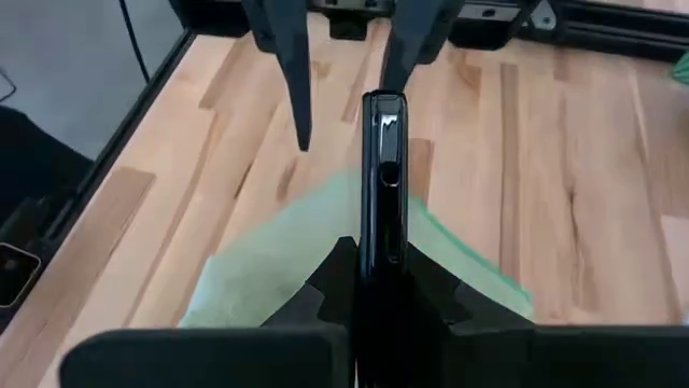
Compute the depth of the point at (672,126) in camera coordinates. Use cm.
38.3 centimetres.

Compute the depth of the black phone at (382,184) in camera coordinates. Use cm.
8.4 centimetres.

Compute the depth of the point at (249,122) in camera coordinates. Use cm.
38.1 centimetres.

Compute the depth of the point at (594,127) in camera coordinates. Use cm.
38.2 centimetres.

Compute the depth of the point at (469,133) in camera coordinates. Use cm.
37.7 centimetres.

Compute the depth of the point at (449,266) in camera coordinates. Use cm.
30.5 centimetres.

